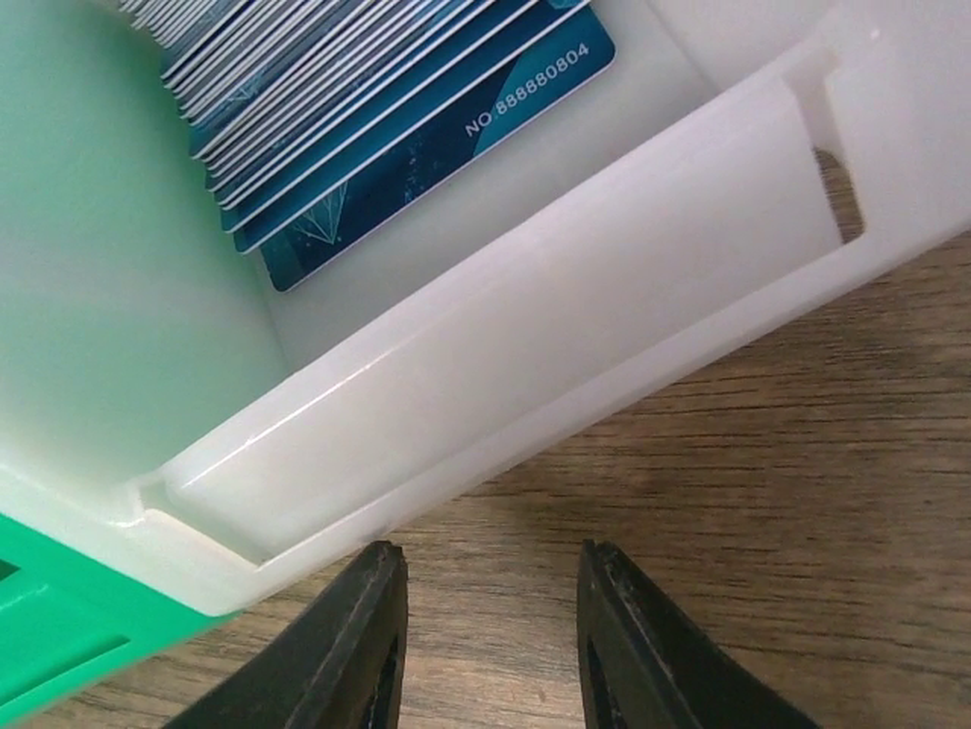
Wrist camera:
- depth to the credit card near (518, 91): 108 mm.
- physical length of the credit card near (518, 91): 80 mm.
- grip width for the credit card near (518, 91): 10 mm.
